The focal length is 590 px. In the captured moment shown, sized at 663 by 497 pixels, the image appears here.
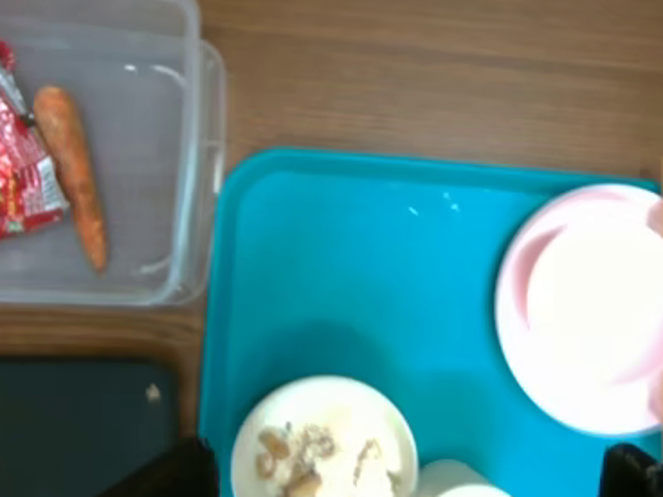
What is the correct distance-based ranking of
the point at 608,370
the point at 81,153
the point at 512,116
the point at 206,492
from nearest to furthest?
1. the point at 206,492
2. the point at 608,370
3. the point at 81,153
4. the point at 512,116

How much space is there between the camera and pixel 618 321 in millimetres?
381

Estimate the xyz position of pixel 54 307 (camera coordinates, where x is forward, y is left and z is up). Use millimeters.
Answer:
(434, 190, -41)

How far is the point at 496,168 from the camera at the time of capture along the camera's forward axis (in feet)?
1.40

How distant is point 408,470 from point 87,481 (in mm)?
221

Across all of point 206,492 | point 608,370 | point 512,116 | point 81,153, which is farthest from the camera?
point 512,116

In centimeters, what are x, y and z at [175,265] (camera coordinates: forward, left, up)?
(43.2, 10.8, -1.2)

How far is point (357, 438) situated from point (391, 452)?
1.02 inches

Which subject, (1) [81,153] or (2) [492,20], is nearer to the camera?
(1) [81,153]

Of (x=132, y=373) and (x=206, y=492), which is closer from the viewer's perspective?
(x=206, y=492)

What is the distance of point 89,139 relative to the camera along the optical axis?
43.8 cm

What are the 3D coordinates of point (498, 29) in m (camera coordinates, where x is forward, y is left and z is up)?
(0.446, -0.130, 0.171)

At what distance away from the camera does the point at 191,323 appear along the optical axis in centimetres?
43.5

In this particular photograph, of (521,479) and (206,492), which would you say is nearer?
(206,492)

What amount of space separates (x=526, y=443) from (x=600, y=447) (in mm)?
60

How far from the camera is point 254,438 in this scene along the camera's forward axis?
411 mm

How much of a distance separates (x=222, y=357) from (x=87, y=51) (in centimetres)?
23.7

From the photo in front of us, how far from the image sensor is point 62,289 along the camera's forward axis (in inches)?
16.99

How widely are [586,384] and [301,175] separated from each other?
9.83 inches

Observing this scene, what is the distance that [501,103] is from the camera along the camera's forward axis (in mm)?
443

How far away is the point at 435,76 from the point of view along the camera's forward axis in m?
0.44

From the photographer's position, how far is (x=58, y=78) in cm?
44.0

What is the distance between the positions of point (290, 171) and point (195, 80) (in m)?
0.09
